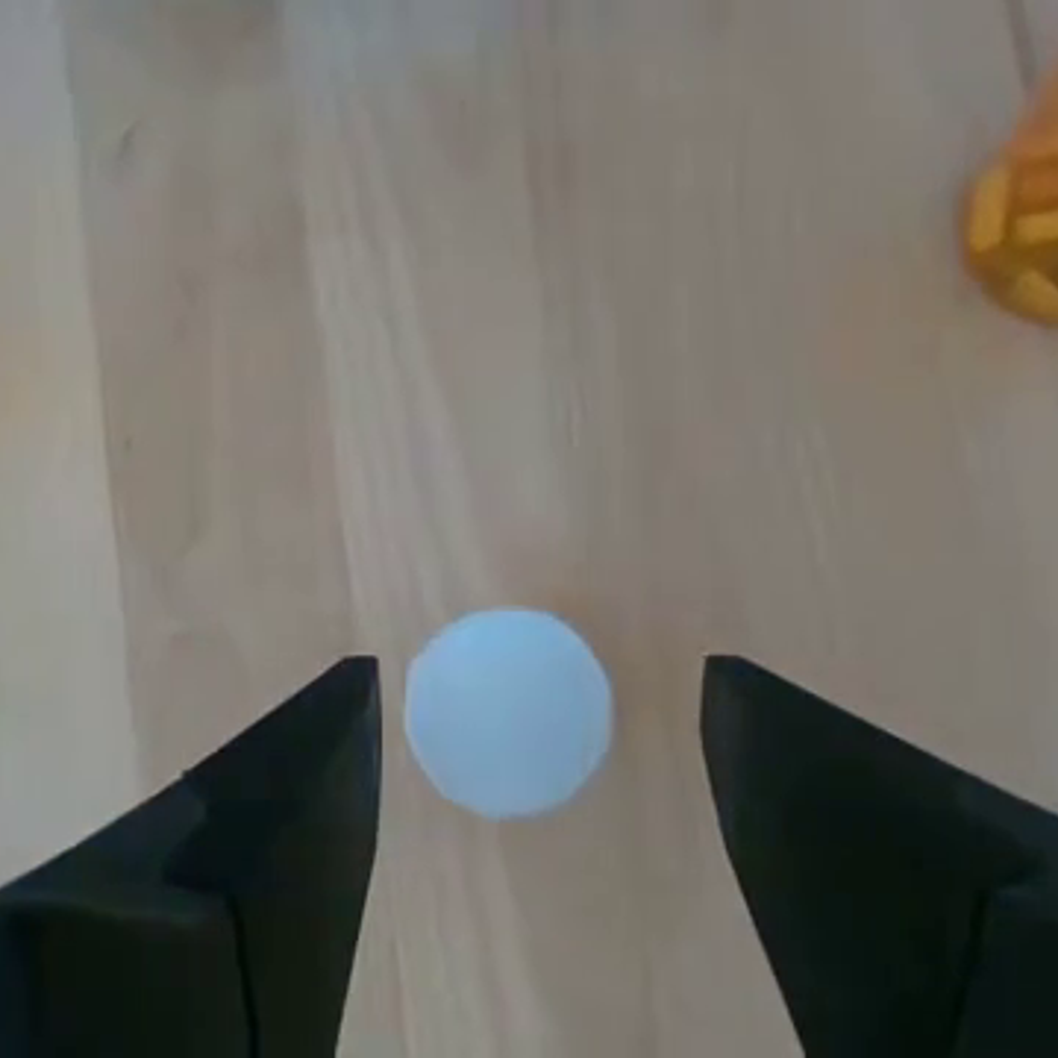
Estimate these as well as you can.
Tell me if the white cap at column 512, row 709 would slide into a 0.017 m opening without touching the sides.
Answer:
no
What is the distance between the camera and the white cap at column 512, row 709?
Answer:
0.122 m
